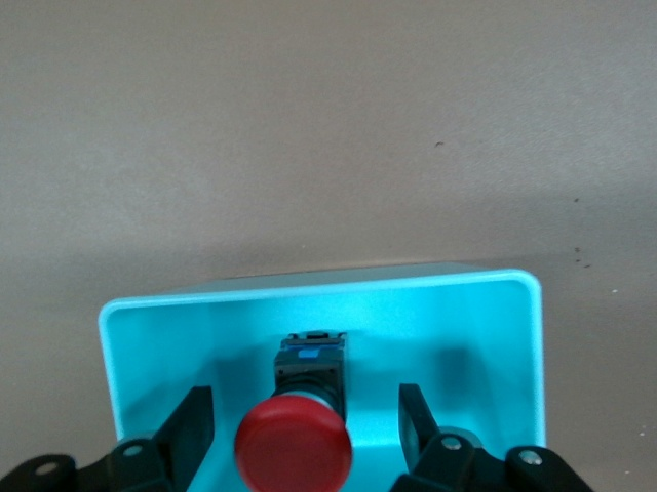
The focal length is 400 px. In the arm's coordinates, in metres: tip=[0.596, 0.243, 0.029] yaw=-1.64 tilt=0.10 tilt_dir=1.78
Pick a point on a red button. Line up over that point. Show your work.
Red button: at (293, 448)
Going straight down, the gripper lands at: (306, 400)
Offset right in the image ≈ 0.003 m
Offset up in the image ≈ 0.006 m (measured in the arm's xy plane; from this camera angle, the point appears below the landing spot)
Image right, in the arm's axes = (cos(yaw), sin(yaw)) = (cos(-1.64), sin(-1.64)) = (-0.069, -0.998)
Image up, in the arm's axes = (-sin(yaw), cos(yaw)) = (0.998, -0.069)
Move = offset right × image right + offset up × image up = 0.003 × (-0.069, -0.998) + 0.006 × (0.998, -0.069) = (0.006, -0.003) m
New position = tip + move = (0.596, 0.243) + (0.006, -0.003) = (0.602, 0.240) m
Length of the move = √(0.006² + (-0.003)²) = 0.007 m
Lined up to begin with (within 0.02 m)? 0.007 < 0.02, so yes
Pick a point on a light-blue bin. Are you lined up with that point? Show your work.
Light-blue bin: at (482, 339)
Going straight down, the gripper lands at: (306, 400)
Offset right in the image ≈ 0.075 m
Offset up in the image ≈ 0.021 m
Image right, in the arm's axes = (cos(yaw), sin(yaw)) = (cos(-1.64), sin(-1.64)) = (-0.069, -0.998)
Image up, in the arm's axes = (-sin(yaw), cos(yaw)) = (0.998, -0.069)
Move = offset right × image right + offset up × image up = 0.075 × (-0.069, -0.998) + 0.021 × (0.998, -0.069) = (0.016, -0.076) m
New position = tip + move = (0.596, 0.243) + (0.016, -0.076) = (0.612, 0.167) m
Length of the move = √(0.016² + (-0.076)²) = 0.078 m
Lined up (within 0.02 m)? 0.078 ≥ 0.02, so no
